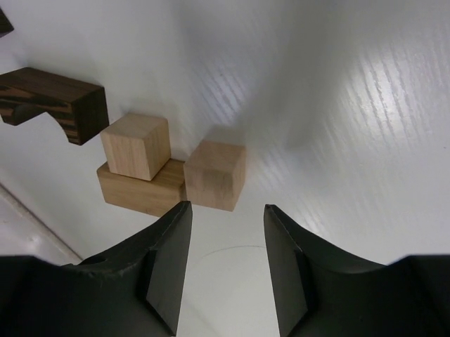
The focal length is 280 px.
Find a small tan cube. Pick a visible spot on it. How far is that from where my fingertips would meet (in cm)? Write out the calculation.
Where the fingertips would meet: pixel (224, 212), depth ~ 14.9 cm
Small tan cube: pixel (136, 143), depth ~ 15.8 cm
Forward = object depth - fingertip depth = 15.8 - 14.9 = 0.9 cm
Right of the fingertips ~ -5.0 cm
Down from the fingertips ~ -3.8 cm
Total distance = sqrt(forward**2 + right**2 + down**2) = sqrt(0.9**2 + (-5.0)**2 + (-3.8)**2) = 6.3 cm
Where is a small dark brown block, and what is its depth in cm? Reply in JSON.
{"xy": [31, 91], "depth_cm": 15.9}
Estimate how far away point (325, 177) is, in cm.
16.9
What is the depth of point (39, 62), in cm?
18.0
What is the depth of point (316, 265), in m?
0.067
